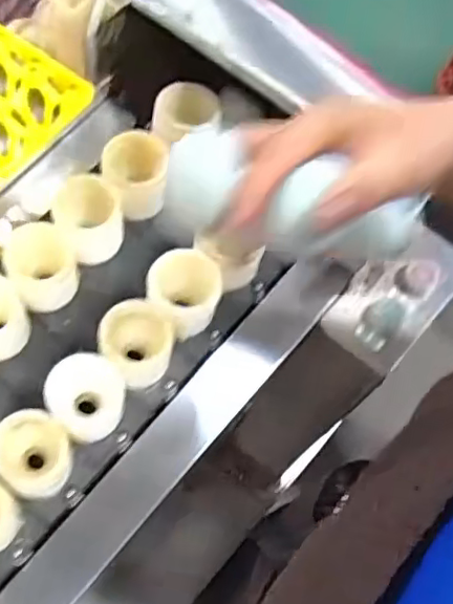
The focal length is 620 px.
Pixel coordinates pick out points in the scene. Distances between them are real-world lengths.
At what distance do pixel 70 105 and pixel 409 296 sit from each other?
34.8 cm

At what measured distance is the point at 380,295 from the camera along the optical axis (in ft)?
2.00

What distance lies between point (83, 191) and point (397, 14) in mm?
702

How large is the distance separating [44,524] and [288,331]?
283 mm

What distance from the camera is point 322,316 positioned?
23.44 inches

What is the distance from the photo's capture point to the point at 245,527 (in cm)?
75.3

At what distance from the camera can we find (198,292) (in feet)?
1.80

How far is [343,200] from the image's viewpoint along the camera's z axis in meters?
0.34

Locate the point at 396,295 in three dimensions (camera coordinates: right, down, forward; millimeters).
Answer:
(150, 1, 613)

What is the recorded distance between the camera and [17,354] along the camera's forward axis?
1.692ft

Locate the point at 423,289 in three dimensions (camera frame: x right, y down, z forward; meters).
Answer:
(0.174, -0.003, 0.620)

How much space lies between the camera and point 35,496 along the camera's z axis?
465 mm

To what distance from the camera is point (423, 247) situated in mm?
635

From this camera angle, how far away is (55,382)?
1.581 feet

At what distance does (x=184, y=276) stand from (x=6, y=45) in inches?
10.67

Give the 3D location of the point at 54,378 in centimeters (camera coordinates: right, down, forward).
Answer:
(-13.9, 6.2, 48.0)
